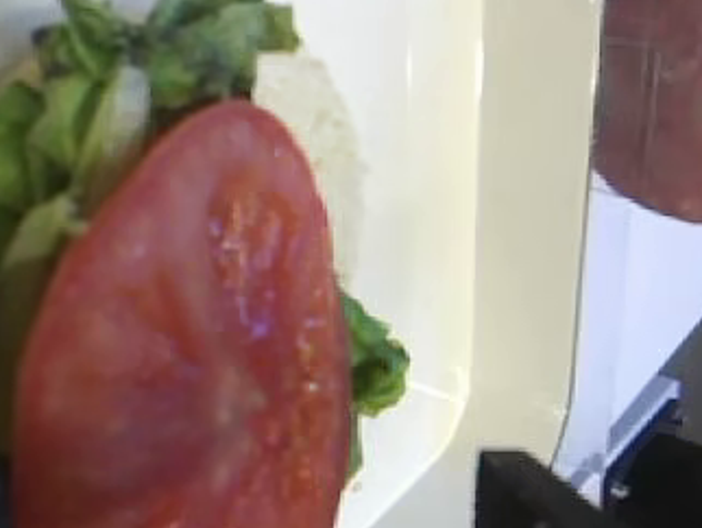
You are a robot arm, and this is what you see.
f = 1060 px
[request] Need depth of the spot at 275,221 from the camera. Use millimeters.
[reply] 131 mm
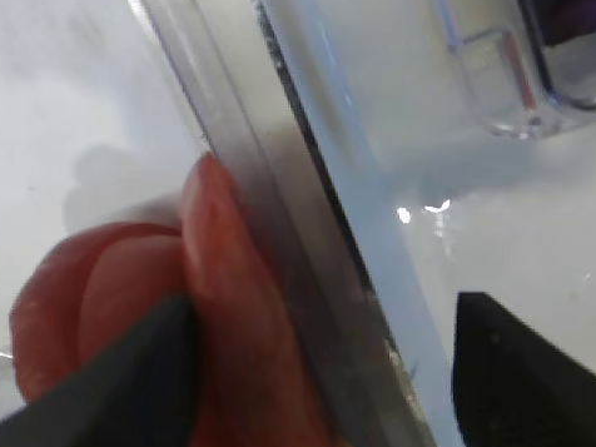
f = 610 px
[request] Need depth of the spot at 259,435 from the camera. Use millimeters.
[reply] 127 mm
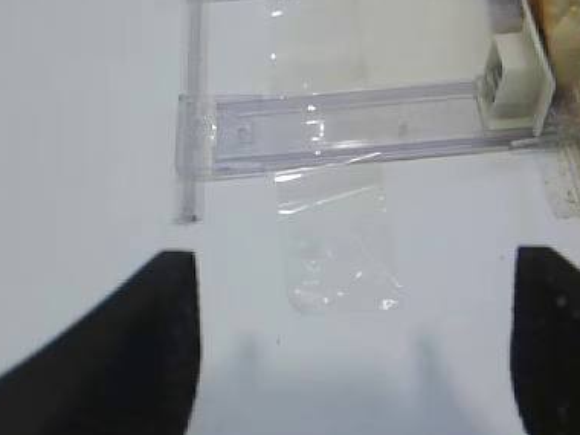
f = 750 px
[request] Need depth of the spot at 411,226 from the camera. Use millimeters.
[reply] 300 mm
